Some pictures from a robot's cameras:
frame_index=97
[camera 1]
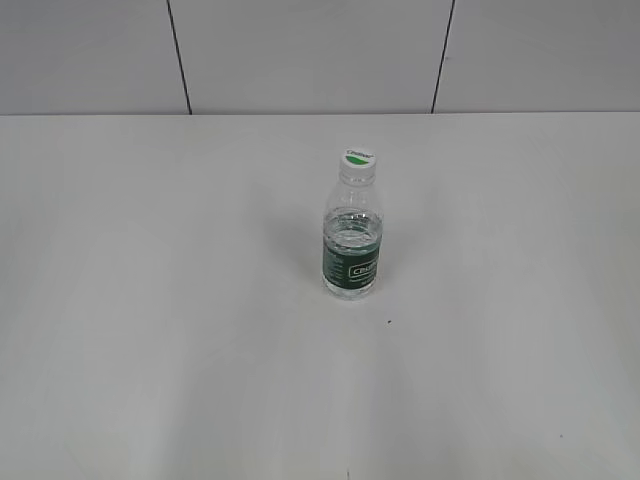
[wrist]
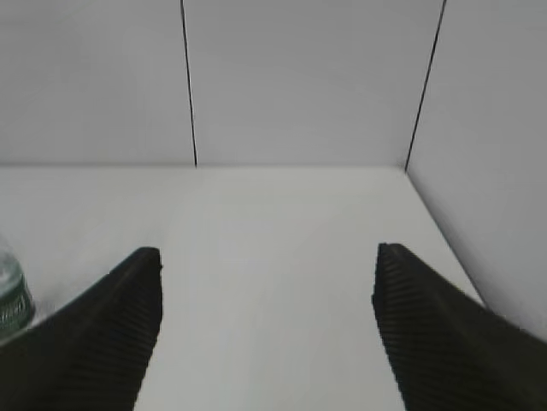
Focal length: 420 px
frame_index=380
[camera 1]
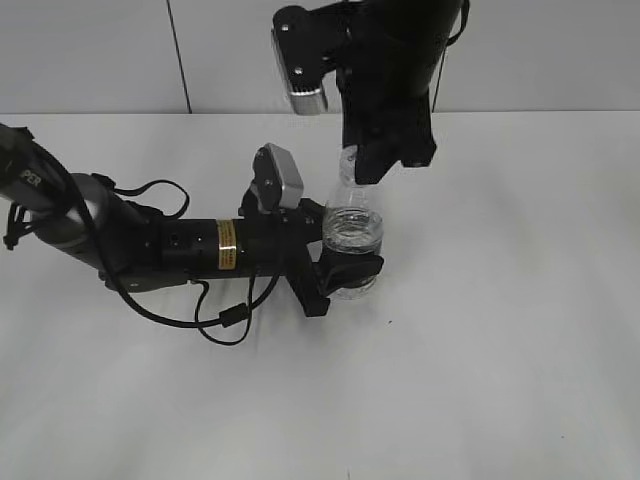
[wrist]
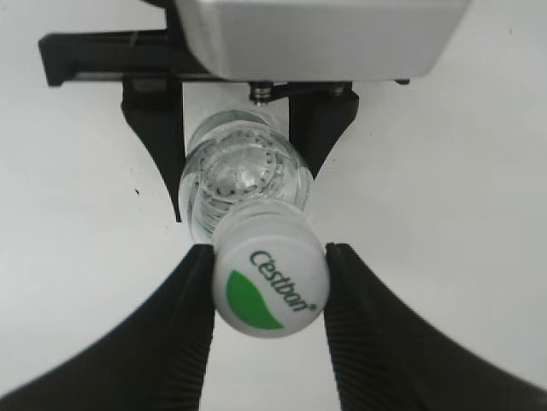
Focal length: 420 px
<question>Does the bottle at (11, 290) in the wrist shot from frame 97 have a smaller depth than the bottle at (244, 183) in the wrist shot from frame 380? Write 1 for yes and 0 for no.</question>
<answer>0</answer>
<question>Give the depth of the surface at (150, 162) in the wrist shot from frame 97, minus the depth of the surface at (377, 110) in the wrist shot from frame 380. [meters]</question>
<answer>0.458 metres</answer>
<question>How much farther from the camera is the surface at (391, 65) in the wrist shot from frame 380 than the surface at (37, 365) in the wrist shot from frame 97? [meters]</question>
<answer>0.039 metres</answer>
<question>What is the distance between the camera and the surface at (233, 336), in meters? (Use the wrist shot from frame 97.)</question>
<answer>~0.448 metres</answer>
